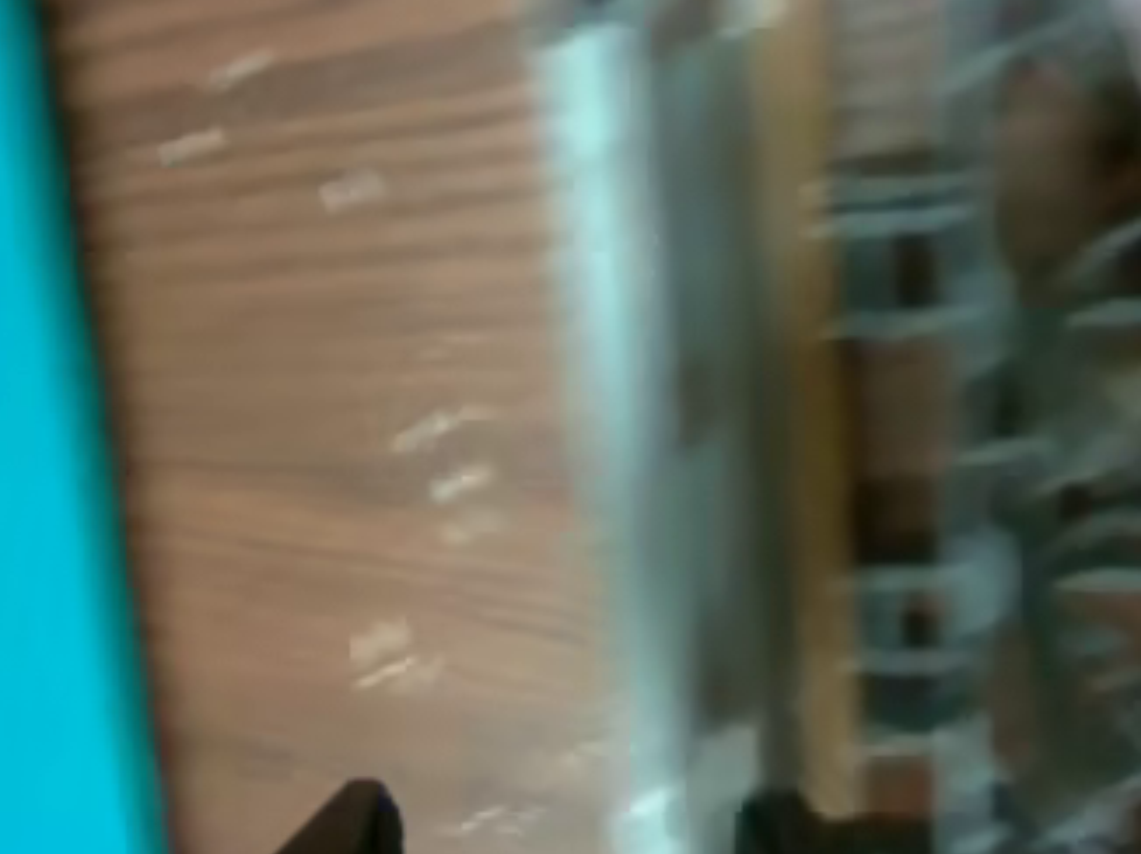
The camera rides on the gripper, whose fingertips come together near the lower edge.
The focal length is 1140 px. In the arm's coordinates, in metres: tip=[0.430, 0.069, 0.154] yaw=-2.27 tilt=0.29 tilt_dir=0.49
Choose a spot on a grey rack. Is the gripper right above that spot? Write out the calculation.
Grey rack: at (621, 330)
Spot straight below the gripper: (690, 546)
Gap right in the image ~ -0.009 m
Gap up in the image ~ 0.031 m
Image right, in the arm's axes = (cos(yaw), sin(yaw)) = (cos(-2.27), sin(-2.27)) = (-0.644, -0.765)
Image up, in the arm's axes = (-sin(yaw), cos(yaw)) = (0.765, -0.644)
Move = gap right * image right + gap up * image up = -0.009 * (-0.644, -0.765) + 0.031 * (0.765, -0.644) = (0.030, -0.013) m
Goal = tip + move = (0.430, 0.069) + (0.030, -0.013) = (0.460, 0.056) m
Distance to move = sqrt(0.030**2 + (-0.013)**2) = 0.033 m
Lined up (within 0.02 m)? 0.033 >= 0.02, so no
